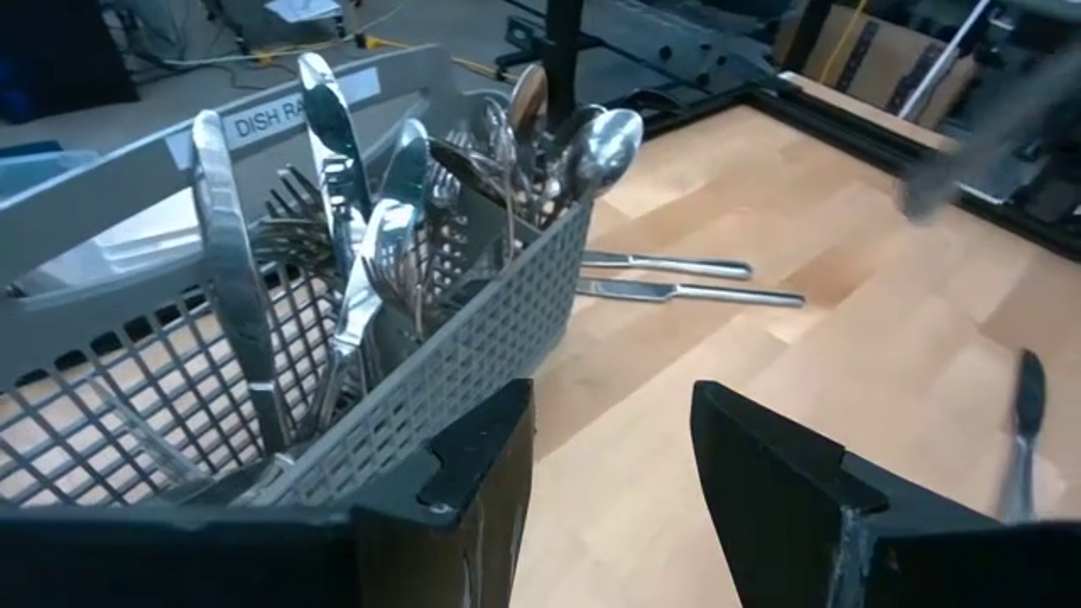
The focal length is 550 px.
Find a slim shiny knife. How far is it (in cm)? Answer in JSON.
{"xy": [239, 289], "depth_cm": 20.9}
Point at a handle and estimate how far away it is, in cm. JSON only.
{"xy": [745, 296], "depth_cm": 46.7}
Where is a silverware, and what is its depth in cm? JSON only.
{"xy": [1031, 402], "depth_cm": 41.3}
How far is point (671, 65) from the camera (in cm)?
315.3
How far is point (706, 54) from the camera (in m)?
3.286
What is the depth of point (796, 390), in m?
0.402
